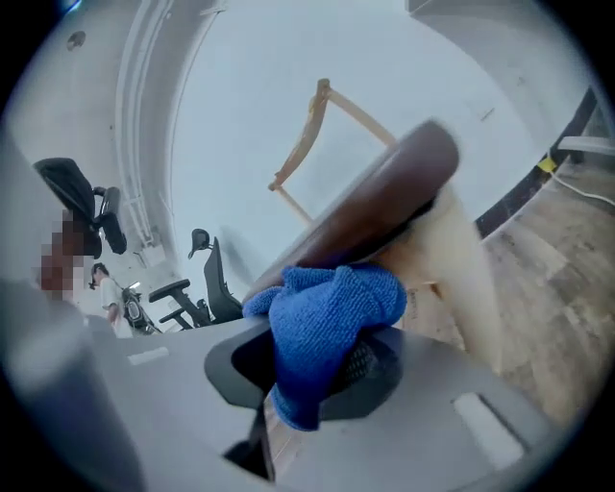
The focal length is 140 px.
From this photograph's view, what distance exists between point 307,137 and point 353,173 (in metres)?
0.207

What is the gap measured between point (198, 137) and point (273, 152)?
32.48 inches

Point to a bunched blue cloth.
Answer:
[327, 316]

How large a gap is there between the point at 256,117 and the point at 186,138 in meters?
0.955

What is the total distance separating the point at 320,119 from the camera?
0.342 m

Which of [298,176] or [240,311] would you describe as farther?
[240,311]

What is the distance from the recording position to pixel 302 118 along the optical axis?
18.99 inches

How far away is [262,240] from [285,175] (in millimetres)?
514

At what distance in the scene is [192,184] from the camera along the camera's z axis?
1.122 m

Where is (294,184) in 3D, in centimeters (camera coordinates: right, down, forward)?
(-5.8, -26.6, 63.1)

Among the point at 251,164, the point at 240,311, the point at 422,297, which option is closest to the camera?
the point at 422,297

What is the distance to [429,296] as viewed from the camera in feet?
1.333

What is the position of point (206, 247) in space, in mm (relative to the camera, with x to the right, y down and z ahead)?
(-925, 44, 1173)

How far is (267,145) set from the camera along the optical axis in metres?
0.609

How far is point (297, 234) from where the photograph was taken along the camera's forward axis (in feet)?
2.473

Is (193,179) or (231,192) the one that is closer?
(231,192)

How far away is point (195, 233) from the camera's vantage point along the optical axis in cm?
101.2

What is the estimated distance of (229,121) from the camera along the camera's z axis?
2.105 feet
